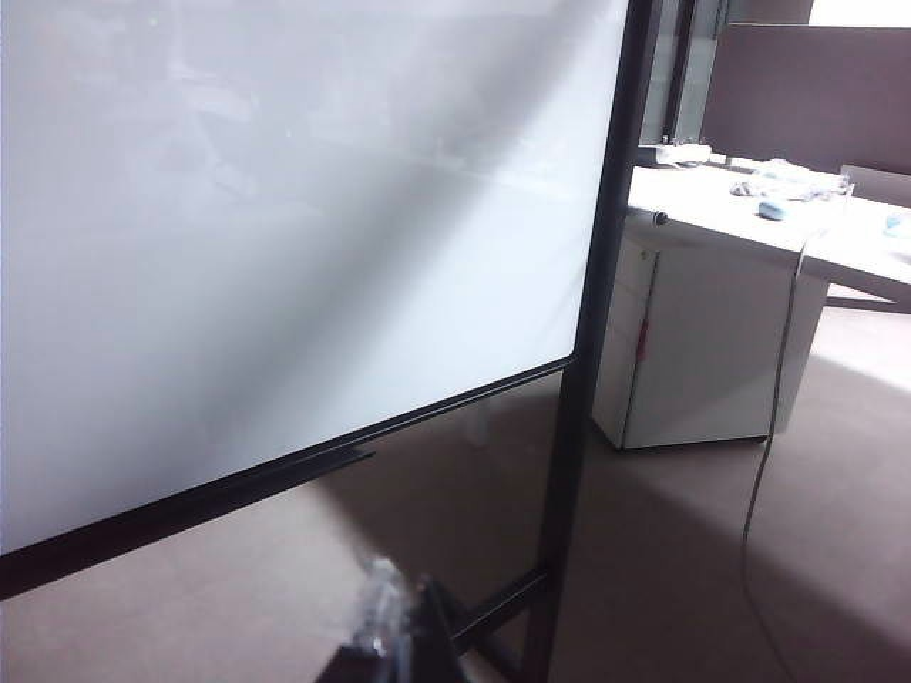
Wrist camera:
Give me the fingertip distance to the whiteboard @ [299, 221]. Measure in inches. around 16.3in
